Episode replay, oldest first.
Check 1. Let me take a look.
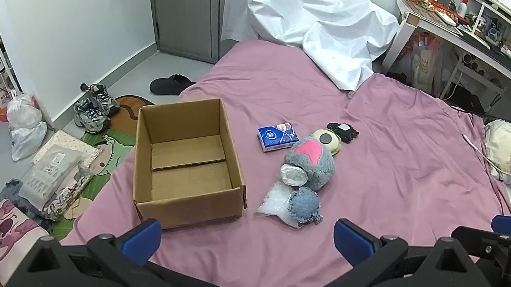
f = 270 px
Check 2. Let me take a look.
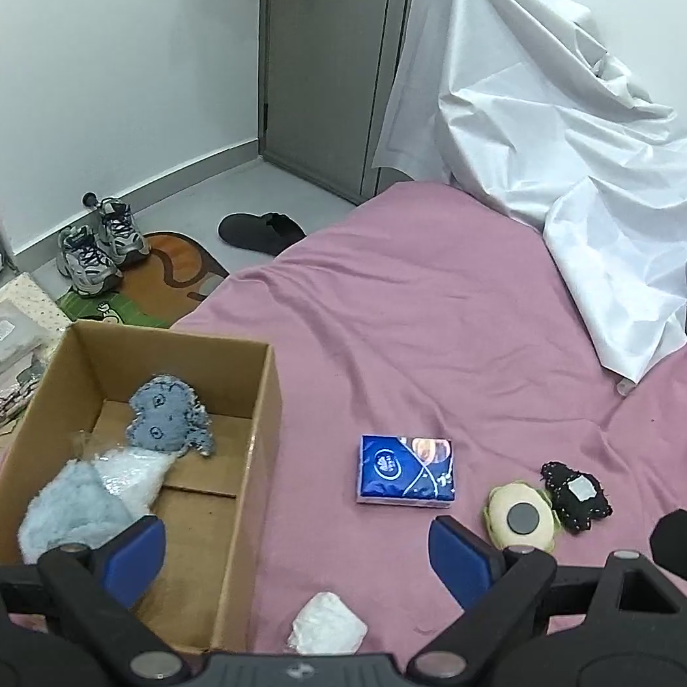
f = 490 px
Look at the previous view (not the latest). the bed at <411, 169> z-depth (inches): 19
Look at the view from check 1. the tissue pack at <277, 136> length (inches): 3
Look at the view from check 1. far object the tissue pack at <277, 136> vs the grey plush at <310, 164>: tissue pack
